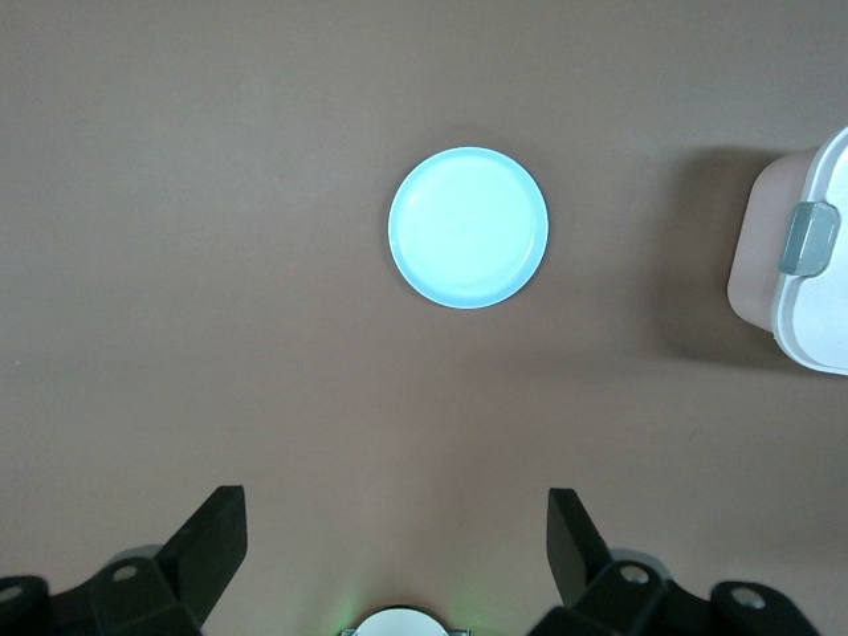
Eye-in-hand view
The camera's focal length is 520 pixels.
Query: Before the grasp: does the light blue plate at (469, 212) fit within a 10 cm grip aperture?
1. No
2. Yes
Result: 1
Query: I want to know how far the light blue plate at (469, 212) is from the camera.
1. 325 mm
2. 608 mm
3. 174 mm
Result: 2
